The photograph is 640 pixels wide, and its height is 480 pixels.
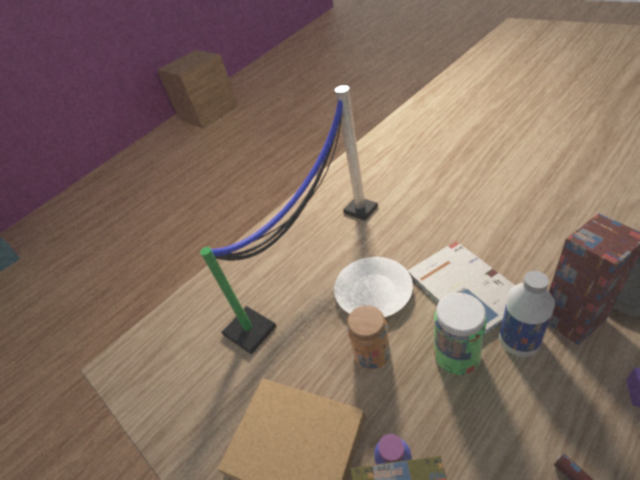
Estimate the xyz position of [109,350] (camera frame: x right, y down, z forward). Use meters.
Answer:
(-0.417, 0.219, 0.811)

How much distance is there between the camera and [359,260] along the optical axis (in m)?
0.83

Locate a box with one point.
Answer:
(591, 275)

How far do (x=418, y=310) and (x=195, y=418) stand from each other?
42.5 centimetres

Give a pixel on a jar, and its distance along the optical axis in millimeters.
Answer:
(369,337), 610 millimeters

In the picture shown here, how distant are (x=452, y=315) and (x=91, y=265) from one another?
2.48 m

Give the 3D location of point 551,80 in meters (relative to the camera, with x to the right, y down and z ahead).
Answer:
(0.690, -0.475, 1.219)

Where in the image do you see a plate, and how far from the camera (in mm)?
(373, 285), 797 mm

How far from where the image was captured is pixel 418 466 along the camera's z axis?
396 mm

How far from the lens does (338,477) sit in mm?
548

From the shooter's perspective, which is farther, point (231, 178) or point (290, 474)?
point (231, 178)

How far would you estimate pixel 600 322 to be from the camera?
25.45 inches

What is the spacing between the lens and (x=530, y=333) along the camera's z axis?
600mm

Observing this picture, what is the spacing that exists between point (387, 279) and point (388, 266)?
2.7cm

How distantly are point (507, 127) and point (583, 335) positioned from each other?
65.5cm

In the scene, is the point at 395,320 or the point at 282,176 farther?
the point at 282,176

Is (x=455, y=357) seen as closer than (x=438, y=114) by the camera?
Yes

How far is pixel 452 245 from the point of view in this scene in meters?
0.82

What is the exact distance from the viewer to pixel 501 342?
665mm

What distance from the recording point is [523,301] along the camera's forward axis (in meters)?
0.57
